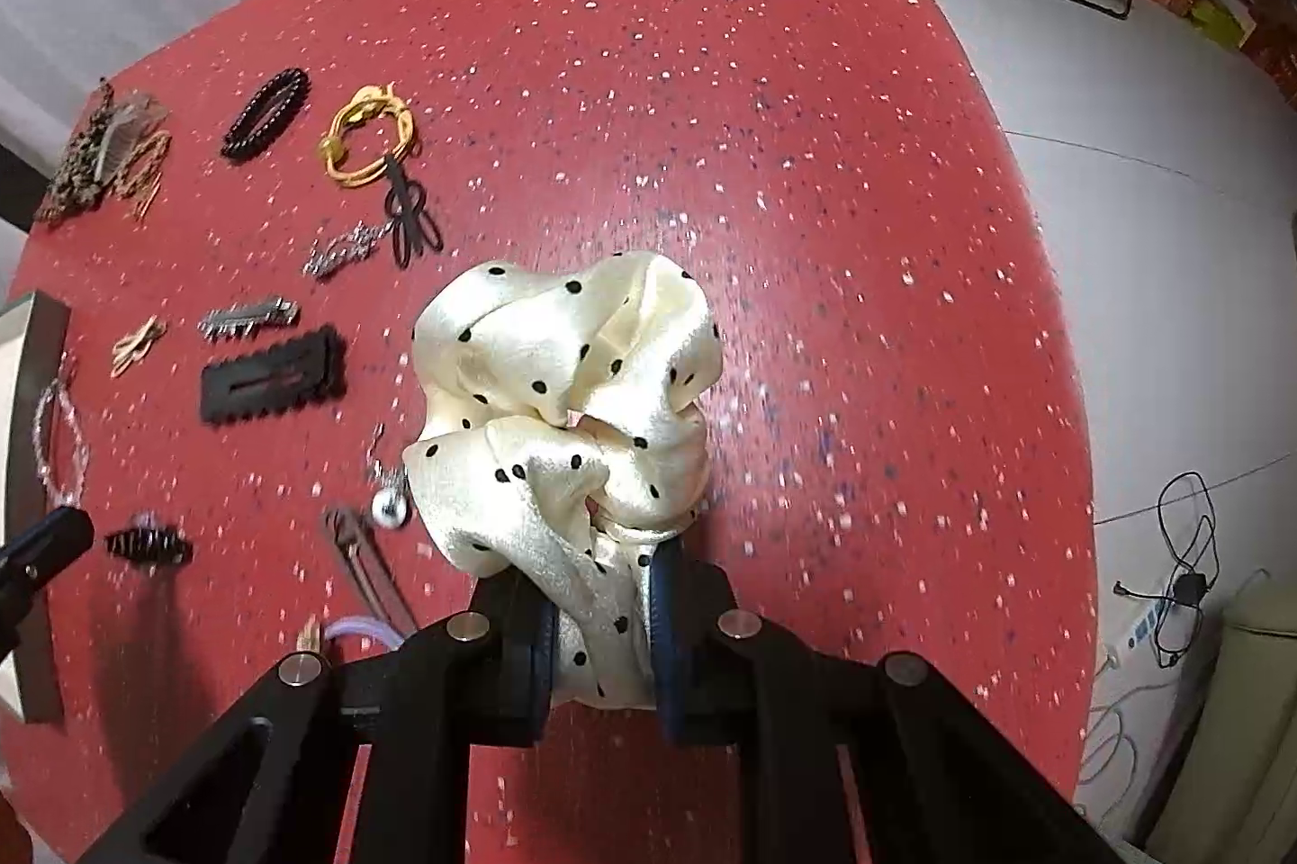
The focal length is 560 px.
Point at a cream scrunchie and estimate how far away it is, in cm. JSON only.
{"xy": [560, 451], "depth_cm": 9.3}
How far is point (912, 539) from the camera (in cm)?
15.8
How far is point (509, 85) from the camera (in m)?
0.230
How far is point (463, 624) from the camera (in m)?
0.076
